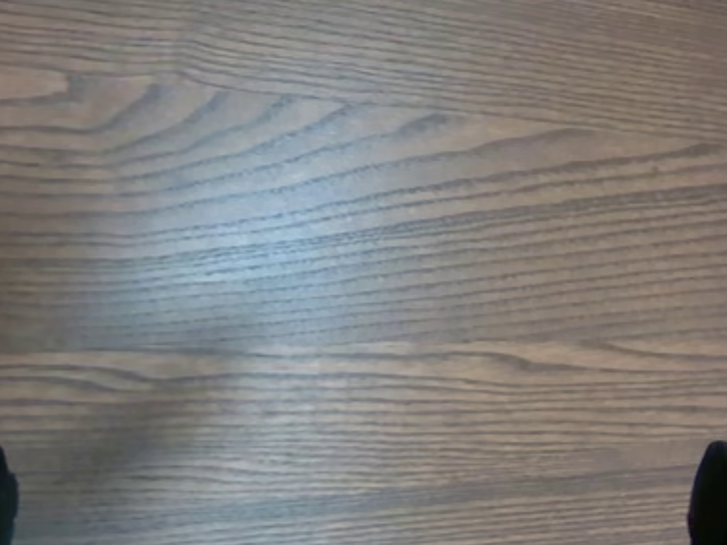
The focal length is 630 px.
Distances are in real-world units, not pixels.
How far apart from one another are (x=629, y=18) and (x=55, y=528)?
40.5 cm

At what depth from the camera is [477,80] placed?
0.341m

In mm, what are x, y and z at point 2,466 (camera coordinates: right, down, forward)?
(-55, 29, 92)

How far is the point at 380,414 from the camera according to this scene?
0.317 metres

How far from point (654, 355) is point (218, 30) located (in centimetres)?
30.1

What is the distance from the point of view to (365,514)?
0.314 m

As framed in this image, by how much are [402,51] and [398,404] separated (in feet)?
0.593

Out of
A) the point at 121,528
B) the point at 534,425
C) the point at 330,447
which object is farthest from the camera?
the point at 534,425

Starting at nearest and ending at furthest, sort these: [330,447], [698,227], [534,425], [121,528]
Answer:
[121,528], [330,447], [534,425], [698,227]

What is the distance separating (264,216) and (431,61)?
0.402ft

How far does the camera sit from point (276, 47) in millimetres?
302

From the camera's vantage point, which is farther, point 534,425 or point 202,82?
point 534,425

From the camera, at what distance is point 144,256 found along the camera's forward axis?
27.8cm

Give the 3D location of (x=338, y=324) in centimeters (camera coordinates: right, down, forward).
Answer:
(-1.3, 2.6, 31.0)

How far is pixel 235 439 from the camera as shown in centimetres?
29.1

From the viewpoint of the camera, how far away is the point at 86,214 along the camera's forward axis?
270 mm

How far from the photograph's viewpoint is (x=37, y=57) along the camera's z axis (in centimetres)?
26.3

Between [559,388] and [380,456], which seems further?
[559,388]

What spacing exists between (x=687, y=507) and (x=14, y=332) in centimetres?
25.9

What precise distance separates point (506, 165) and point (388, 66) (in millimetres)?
84

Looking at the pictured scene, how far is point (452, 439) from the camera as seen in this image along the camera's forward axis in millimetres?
331

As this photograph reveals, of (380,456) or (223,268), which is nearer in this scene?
(223,268)

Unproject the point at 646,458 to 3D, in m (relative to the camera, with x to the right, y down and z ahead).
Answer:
(0.040, 0.026, 0.092)
